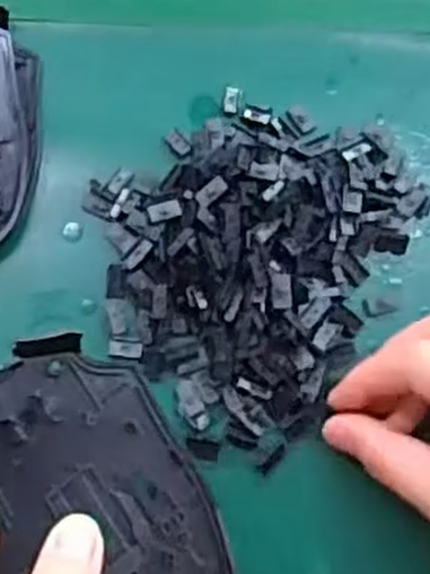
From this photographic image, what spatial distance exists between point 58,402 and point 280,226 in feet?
0.405

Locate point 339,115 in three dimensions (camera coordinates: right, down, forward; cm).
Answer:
(5.7, -7.8, 38.9)

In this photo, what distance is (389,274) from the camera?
0.378 meters

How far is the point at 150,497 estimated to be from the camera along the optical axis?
297mm

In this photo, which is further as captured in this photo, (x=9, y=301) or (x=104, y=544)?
(x=9, y=301)

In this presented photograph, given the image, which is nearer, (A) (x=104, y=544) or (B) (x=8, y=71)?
(A) (x=104, y=544)

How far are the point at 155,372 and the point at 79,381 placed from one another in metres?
0.067

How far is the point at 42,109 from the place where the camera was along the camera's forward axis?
1.242ft

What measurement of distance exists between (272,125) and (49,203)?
0.105 meters

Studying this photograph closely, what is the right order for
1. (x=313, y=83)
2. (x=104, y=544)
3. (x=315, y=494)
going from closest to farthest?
(x=104, y=544) < (x=315, y=494) < (x=313, y=83)

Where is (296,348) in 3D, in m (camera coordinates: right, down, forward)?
(0.033, 0.024, 0.358)

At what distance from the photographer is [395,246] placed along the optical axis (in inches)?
14.96

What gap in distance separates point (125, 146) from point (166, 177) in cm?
2.5

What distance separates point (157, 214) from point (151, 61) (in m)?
0.079

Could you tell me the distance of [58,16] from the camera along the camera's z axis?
0.399 metres

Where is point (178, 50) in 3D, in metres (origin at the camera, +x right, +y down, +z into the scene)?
(-0.017, -0.111, 0.395)

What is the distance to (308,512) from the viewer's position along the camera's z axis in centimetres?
35.5

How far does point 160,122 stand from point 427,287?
13.7cm

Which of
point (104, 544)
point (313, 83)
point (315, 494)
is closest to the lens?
point (104, 544)

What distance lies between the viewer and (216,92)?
0.387m

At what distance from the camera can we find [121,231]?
1.213 ft

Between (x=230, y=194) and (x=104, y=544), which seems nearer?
(x=104, y=544)

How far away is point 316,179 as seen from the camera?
1.208 feet
